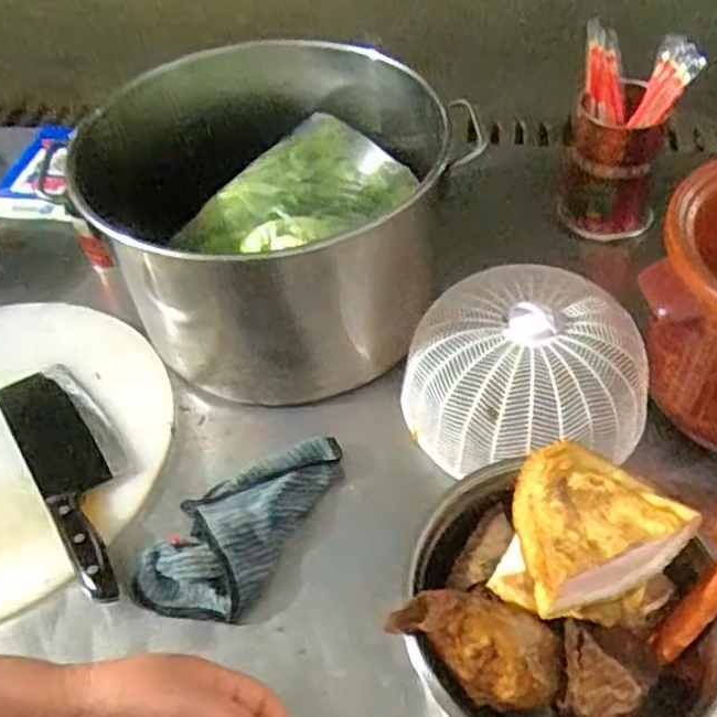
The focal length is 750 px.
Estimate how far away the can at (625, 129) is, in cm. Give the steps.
Edge pixels: (667, 35), (629, 238)
Real span ≈ 24.1 cm
Span in pixels = √((667 - 629)² + (238 - 35)²) = 207 px
Depth = focal length · real span / span in pixels = 750 · 24.1 / 207 = 87.3 cm
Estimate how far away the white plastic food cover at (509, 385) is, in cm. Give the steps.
Edge pixels: (404, 371), (648, 371)
Real span ≈ 23.6 cm
Span in pixels = 648 - 404 = 244 px
Depth = focal length · real span / span in pixels = 750 · 23.6 / 244 = 72.5 cm
